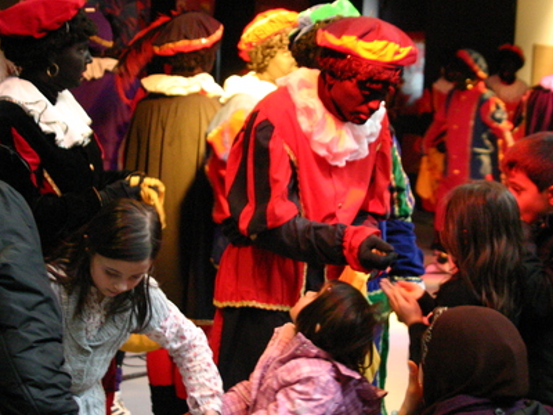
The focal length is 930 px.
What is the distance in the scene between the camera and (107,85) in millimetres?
4461

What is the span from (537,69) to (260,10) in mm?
3592

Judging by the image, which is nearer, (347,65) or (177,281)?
(347,65)

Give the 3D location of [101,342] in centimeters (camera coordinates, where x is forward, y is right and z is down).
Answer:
(201, -38, 29)

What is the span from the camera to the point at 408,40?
95.6 inches

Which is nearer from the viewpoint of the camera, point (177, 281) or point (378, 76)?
point (378, 76)

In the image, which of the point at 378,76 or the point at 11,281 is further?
the point at 378,76

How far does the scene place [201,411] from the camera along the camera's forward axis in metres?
2.11

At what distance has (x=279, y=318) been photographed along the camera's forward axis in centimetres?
245

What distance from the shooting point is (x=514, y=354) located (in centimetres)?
170

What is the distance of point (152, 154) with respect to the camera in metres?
3.77

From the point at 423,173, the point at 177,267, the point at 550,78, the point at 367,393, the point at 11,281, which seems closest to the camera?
the point at 11,281

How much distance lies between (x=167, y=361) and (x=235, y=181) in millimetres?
1230

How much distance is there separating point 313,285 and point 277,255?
13cm

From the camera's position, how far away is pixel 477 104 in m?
6.78

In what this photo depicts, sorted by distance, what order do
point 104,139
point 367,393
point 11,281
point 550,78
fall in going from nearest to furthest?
1. point 11,281
2. point 367,393
3. point 104,139
4. point 550,78

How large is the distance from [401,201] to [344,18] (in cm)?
60

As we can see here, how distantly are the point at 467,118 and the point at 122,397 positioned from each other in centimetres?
373

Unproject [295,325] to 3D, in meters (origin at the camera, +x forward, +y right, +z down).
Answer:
(2.22, 0.04, 0.28)

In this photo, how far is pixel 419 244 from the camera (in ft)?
29.1

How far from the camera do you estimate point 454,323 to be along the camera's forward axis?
68.4 inches

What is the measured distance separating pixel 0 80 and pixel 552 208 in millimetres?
1575

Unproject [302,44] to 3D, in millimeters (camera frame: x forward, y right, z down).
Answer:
(2659, 74, -465)
